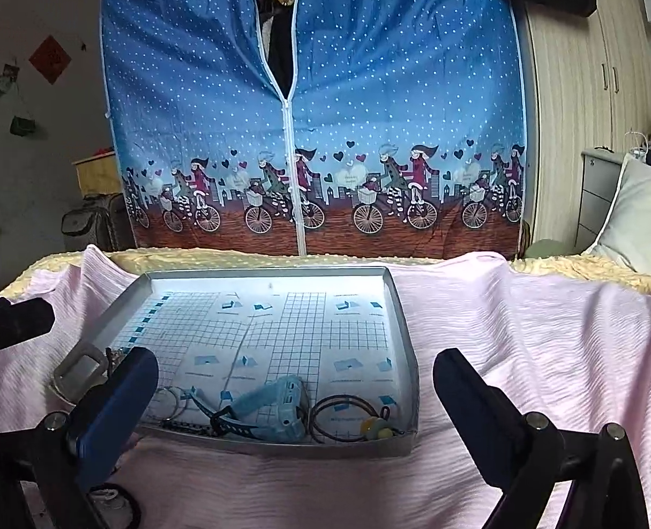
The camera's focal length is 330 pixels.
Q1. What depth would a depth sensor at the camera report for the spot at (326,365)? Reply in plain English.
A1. Looks like 12 inches.

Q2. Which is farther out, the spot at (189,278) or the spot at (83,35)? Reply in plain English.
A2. The spot at (83,35), it's more distant.

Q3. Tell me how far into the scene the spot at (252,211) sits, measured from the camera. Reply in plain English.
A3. Maybe 43 inches.

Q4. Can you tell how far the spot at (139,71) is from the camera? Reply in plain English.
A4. Around 37 inches.

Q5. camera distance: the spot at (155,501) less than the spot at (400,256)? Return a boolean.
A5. True

